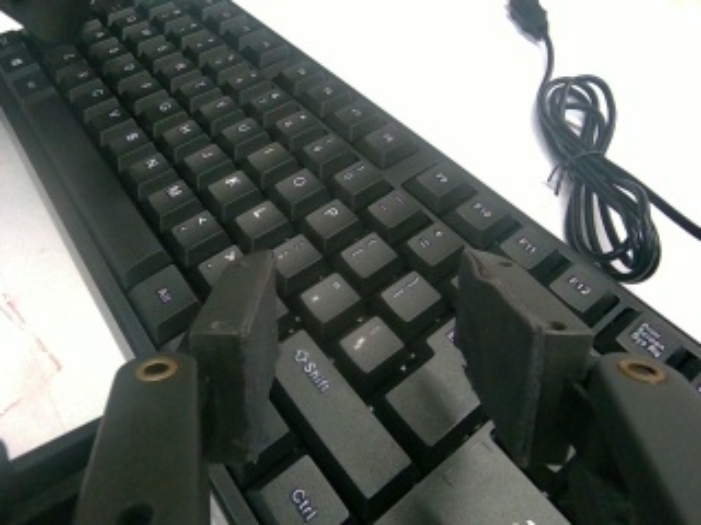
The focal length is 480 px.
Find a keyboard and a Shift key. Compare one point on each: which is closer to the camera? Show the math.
Keyboard: pixel (215, 156), depth: about 17.7 cm
Shift key: pixel (360, 456), depth: about 11.3 cm
Depths: 11.3 < 17.7
Closer to the camera: Shift key
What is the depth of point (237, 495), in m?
0.113
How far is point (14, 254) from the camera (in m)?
0.175
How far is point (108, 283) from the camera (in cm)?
15.2
